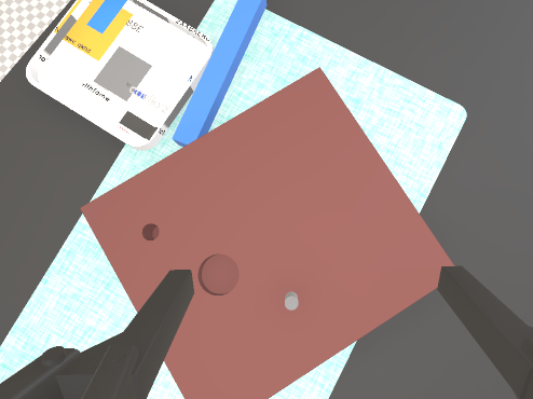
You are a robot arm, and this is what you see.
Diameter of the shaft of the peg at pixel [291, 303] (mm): 8 millimetres
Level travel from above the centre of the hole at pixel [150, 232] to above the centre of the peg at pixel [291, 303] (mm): 110 millimetres
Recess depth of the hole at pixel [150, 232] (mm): 17 millimetres
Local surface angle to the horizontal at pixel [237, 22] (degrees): 0°
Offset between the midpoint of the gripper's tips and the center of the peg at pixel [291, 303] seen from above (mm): 23 millimetres
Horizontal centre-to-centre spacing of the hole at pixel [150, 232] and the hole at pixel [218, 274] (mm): 58 millimetres
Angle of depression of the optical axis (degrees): 79°
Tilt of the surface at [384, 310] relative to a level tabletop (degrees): 0°
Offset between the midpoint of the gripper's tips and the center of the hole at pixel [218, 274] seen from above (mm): 60 millimetres
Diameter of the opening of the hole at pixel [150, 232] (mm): 12 millimetres
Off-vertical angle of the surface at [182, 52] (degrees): 90°
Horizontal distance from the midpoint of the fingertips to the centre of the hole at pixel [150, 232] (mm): 112 millimetres
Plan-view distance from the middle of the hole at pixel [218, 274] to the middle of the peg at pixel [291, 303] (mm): 53 millimetres
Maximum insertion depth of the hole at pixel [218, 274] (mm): 9 millimetres
